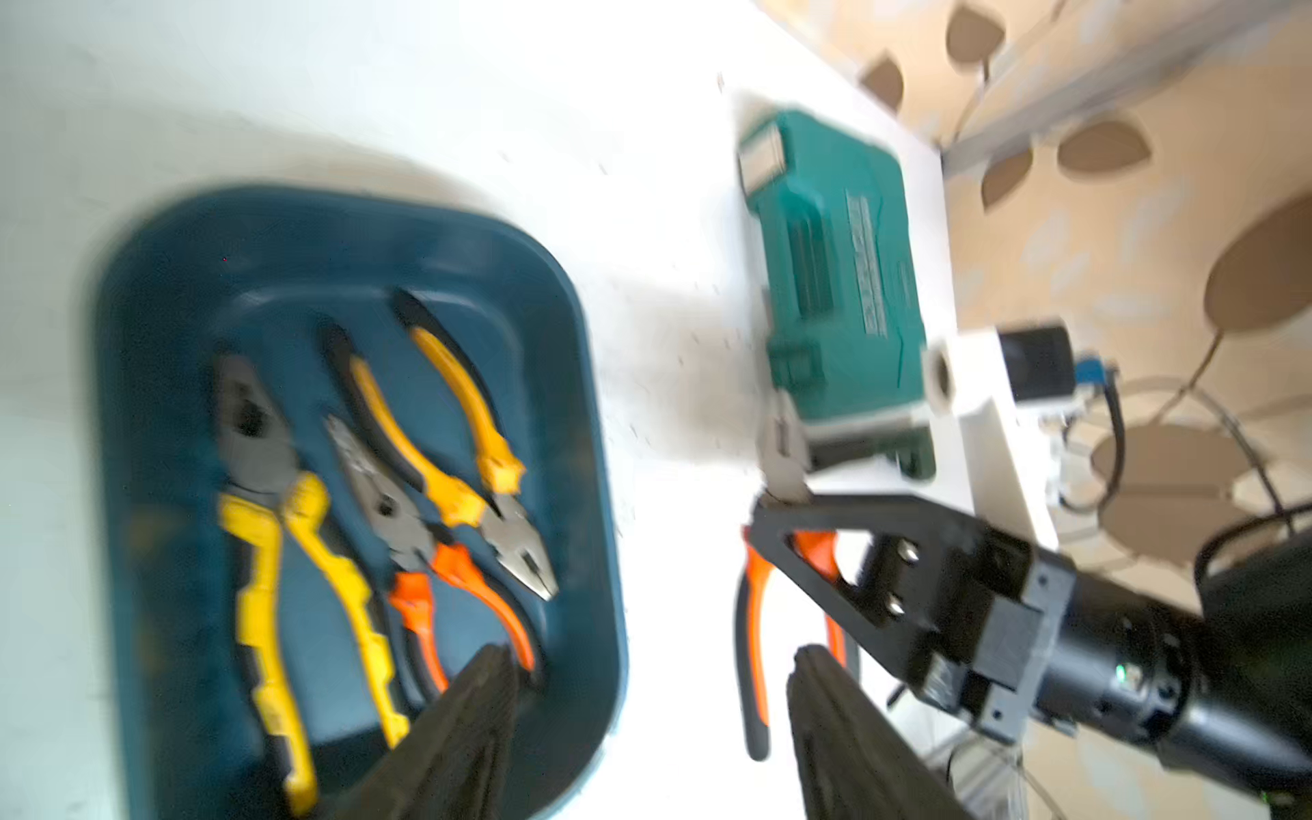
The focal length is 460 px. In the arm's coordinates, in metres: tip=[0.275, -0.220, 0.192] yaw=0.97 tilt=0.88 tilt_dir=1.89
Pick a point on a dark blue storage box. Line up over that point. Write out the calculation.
Dark blue storage box: at (342, 233)
Spot straight below the gripper: (457, 573)
Offset right in the image ≈ -0.063 m
Offset up in the image ≈ 0.134 m
Image right, in the arm's axes = (cos(yaw), sin(yaw)) = (cos(0.97), sin(0.97)) = (0.565, 0.825)
Image up, in the arm's axes = (-sin(yaw), cos(yaw)) = (-0.825, 0.565)
Move = offset right · image right + offset up · image up = -0.063 · (0.565, 0.825) + 0.134 · (-0.825, 0.565) = (-0.146, 0.024) m
Goal = tip + move = (0.275, -0.220) + (-0.146, 0.024) = (0.129, -0.196) m
Length of the move = √((-0.146)² + 0.024²) = 0.148 m
Already lined up (within 0.02 m)? 0.148 ≥ 0.02, so no
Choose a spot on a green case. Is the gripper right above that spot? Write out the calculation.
Green case: at (838, 285)
Spot straight below the gripper: (457, 573)
Offset right in the image ≈ 0.270 m
Offset up in the image ≈ 0.195 m
Image right, in the arm's axes = (cos(yaw), sin(yaw)) = (cos(0.97), sin(0.97)) = (0.565, 0.825)
Image up, in the arm's axes = (-sin(yaw), cos(yaw)) = (-0.825, 0.565)
Move = offset right · image right + offset up · image up = 0.270 · (0.565, 0.825) + 0.195 · (-0.825, 0.565) = (-0.008, 0.333) m
Goal = tip + move = (0.275, -0.220) + (-0.008, 0.333) = (0.267, 0.113) m
Length of the move = √((-0.008)² + 0.333²) = 0.333 m
Lined up (within 0.02 m)? 0.333 ≥ 0.02, so no
